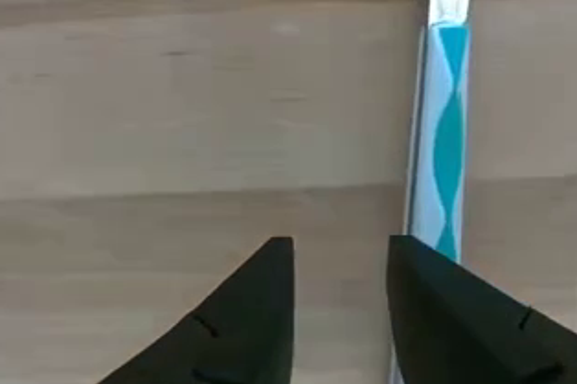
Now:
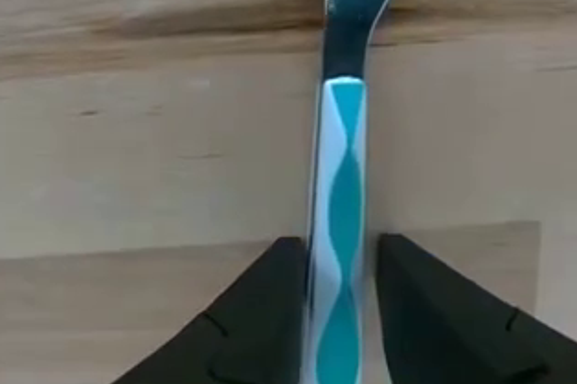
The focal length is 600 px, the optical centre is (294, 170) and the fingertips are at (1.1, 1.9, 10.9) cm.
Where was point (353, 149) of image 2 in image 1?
[458, 91]
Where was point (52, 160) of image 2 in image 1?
[141, 99]
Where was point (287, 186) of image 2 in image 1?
[378, 131]
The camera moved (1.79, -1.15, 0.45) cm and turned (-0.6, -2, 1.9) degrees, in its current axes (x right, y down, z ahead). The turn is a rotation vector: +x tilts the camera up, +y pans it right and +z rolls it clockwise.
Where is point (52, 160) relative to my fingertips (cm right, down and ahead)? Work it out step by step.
In image 1: (141, 99)
Lens distortion: small
Corrected for the turn = (141, 99) rotated by (0.6, 2, -1.9) degrees = (161, 98)
Parallax in x = 161 - 52 = 109 px
Pixels from centre = 161 - 294 = -133 px
Depth = (focal length × move right - pixels from centre × move ahead) / parallax = (600 × 1.79 - (-133) × 0.45) / 109 = (1074 - (-59.85)) / 109 = 1133.85 / 109 = 10.4 cm
Right of the camera = (x - centre x) × depth / focal length = (52 - 294) × 10.4 / 600 = -4.2 cm
Down from the camera = (y - centre y) × depth / focal length = (160 - 170) × 10.4 / 600 = -0.2 cm
Offset = (right, down, depth) - fingertips = (-4.2, -0.2, 10.4) - (1.1, 1.9, 10.9) = (-5.3, -2.1, -0.5) cm
Would the fingertips close on that exact spot? no
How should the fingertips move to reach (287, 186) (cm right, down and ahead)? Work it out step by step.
In image 1: (378, 131)
Lens distortion: small
Corrected for the turn = (378, 131) rotated by (0.6, 2, -1.9) degrees = (398, 121)
Parallax in x = 398 - 287 = 111 px
Pixels from centre = 398 - 294 = 104 px
Depth = (focal length × move right - pixels from centre × move ahead) / parallax = (600 × 1.79 - 104 × 0.45) / 111 = (1074 - 46.8) / 111 = 1027.2 / 111 = 9.3 cm
Right of the camera = (x - centre x) × depth / focal length = (287 - 294) × 9.3 / 600 = -0.1 cm
Down from the camera = (y - centre y) × depth / focal length = (186 - 170) × 9.3 / 600 = 0.2 cm
Offset = (right, down, depth) - fingertips = (-0.1, 0.2, 9.3) - (1.1, 1.9, 10.9) = (-1.2, -1.7, -1.6) cm
Would the fingertips close on that exact spot? no
